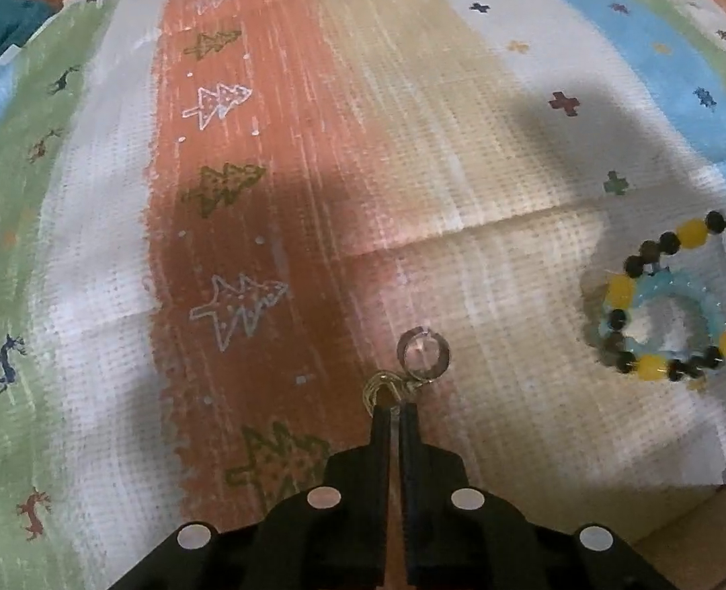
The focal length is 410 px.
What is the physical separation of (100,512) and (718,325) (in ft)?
0.993

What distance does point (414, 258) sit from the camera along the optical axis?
0.169 m

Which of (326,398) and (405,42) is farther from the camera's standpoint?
(405,42)

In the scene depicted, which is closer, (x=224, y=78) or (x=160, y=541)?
(x=160, y=541)

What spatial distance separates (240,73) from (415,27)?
0.375 feet

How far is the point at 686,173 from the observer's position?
17.8 cm

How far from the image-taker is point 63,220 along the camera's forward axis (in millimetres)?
186

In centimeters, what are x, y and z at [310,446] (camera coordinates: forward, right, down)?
(14.3, -2.0, 5.5)

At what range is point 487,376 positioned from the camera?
0.496ft

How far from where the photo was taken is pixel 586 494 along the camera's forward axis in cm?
13.2

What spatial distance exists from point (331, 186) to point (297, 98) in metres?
0.066

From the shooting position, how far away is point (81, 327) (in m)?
0.163

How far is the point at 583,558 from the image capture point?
56 millimetres

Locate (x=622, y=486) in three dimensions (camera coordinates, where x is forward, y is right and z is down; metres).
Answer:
(0.131, 0.105, 0.078)

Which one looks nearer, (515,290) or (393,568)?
(393,568)

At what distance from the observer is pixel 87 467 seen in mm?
140

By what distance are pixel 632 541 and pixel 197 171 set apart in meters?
0.265

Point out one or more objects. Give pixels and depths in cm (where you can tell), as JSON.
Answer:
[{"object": "striped cloth", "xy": [454, 144], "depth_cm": 19.0}, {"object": "small gold ring", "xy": [383, 390]}, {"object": "silvery ring", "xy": [423, 353]}]
